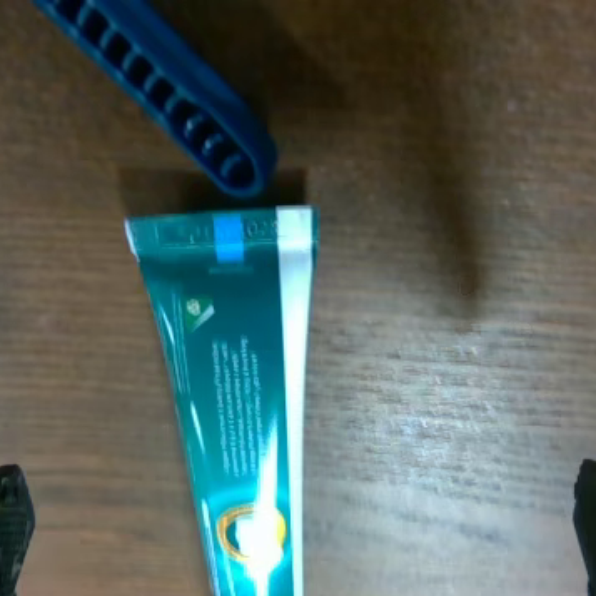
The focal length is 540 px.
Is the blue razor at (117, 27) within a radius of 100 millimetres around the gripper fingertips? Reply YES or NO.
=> YES.
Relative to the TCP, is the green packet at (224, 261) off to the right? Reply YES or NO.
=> NO.
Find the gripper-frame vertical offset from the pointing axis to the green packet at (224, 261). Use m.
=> It's 0.035 metres up.
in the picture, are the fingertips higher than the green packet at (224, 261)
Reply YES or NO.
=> NO.
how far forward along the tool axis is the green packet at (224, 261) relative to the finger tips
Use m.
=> Estimated 0.023 metres.
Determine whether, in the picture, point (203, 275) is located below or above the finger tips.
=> Point (203, 275) appears above the finger tips in the picture.
